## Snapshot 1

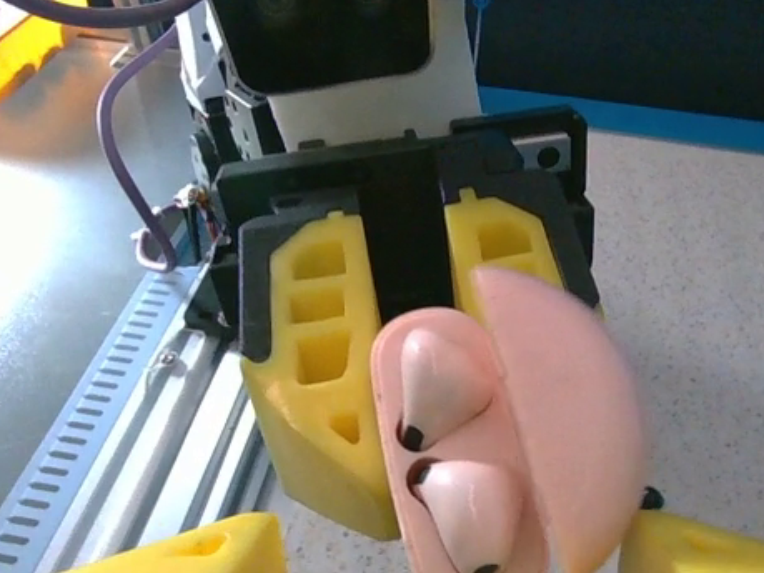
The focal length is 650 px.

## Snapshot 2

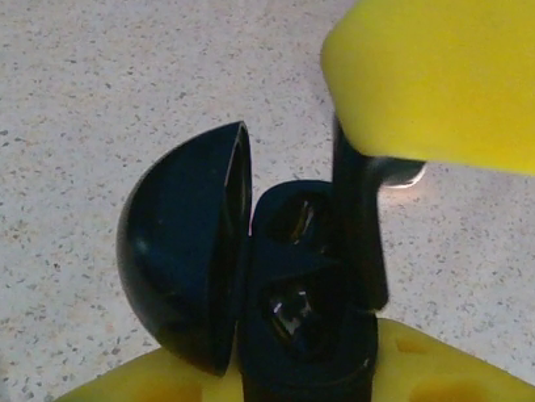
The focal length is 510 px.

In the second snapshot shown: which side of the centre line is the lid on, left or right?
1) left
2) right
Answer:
1)
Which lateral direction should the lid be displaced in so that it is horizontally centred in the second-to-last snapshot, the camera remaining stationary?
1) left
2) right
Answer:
1)
